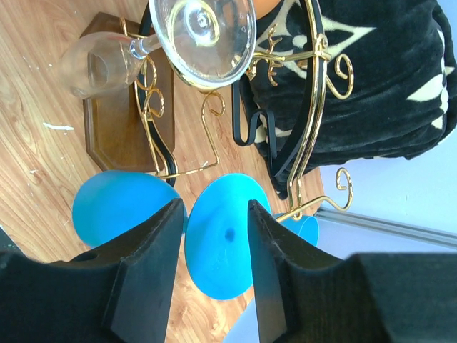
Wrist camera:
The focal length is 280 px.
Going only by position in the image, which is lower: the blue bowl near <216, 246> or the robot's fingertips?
the blue bowl near <216, 246>
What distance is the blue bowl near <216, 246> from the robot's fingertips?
0.8 inches
